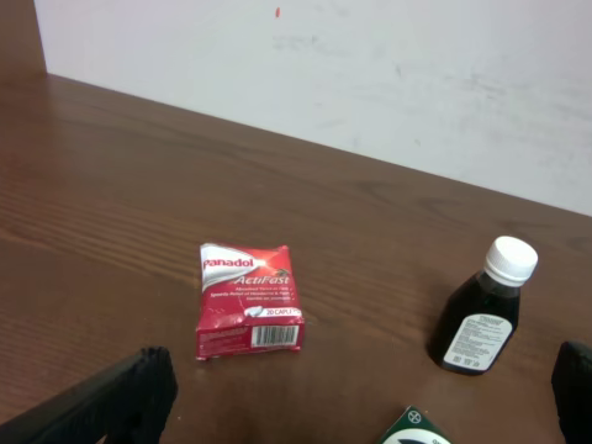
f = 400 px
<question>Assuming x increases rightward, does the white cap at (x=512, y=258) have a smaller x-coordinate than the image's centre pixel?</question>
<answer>no</answer>
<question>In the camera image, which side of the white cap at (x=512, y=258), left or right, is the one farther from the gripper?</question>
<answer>right</answer>
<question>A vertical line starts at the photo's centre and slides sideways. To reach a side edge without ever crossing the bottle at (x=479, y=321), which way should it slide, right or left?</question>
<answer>left</answer>
